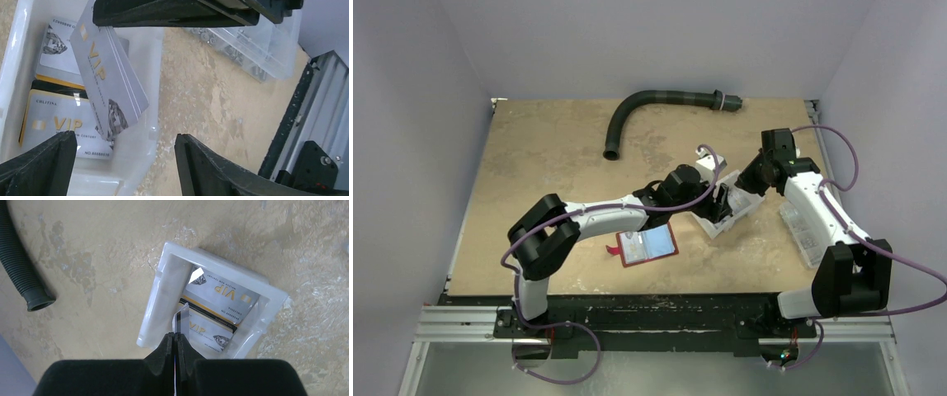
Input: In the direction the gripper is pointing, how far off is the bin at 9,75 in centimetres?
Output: The bin at 9,75: 4.1 centimeters.
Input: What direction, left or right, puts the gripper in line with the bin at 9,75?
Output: Easy: left.
